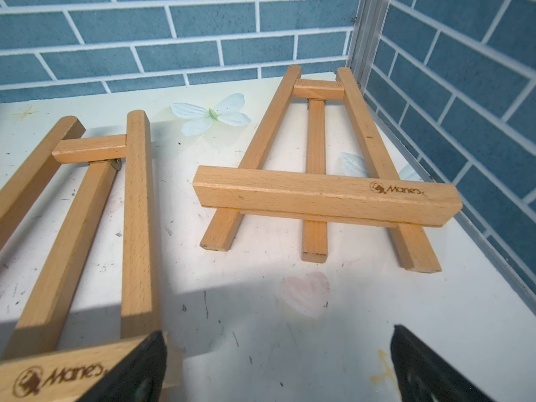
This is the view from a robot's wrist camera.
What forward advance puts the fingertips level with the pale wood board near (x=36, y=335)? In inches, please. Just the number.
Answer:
1
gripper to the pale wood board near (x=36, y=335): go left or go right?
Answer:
left
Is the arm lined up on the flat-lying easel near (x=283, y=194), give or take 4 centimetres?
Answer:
yes
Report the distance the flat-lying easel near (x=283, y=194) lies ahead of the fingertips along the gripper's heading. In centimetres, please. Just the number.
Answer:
9
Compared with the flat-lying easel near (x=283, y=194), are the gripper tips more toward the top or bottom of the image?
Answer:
bottom
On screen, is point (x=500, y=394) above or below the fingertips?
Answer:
below
